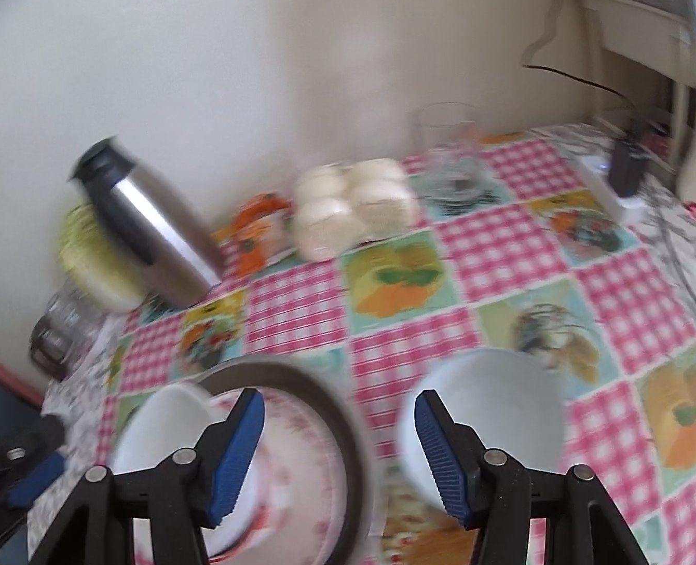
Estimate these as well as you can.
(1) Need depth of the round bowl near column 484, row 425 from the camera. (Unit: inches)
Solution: 7.9 inches
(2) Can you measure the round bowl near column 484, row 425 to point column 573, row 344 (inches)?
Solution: 4.7 inches
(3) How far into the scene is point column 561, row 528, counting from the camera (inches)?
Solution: 1.8 inches
